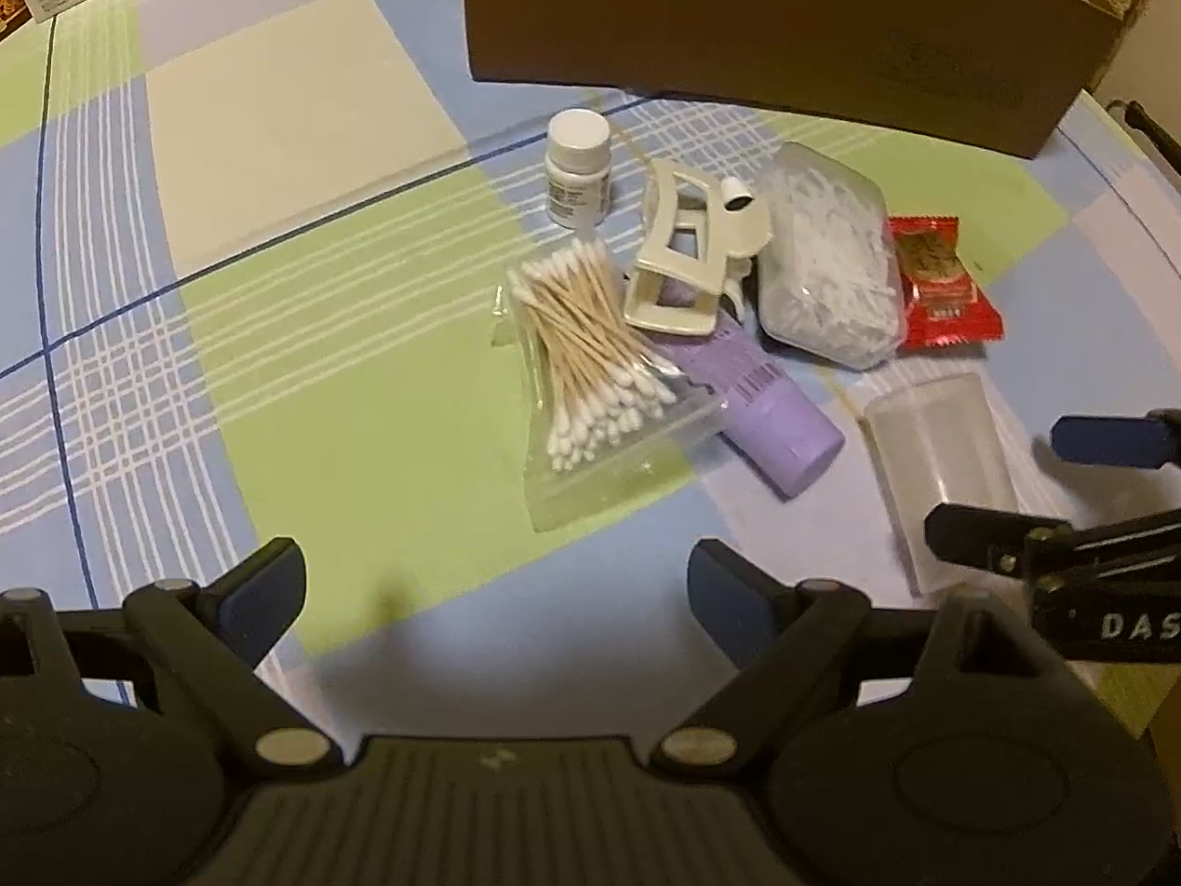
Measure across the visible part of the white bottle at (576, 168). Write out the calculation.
Physical size ≈ 2.5 cm
Opposite edges: (545, 168), (610, 168)
Apparent size = 610 - 545 = 65 px
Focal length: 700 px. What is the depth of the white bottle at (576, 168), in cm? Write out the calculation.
Depth = focal length * physical size / apparent size = 700 * 2.5 / 65 = 26.9 cm
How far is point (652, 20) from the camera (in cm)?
28.2
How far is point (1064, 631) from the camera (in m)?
0.117
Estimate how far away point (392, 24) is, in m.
0.354
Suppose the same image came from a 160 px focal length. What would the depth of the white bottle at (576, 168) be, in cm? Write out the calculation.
Depth = focal length * physical size / apparent size = 160 * 2.5 / 65 = 6.2 cm
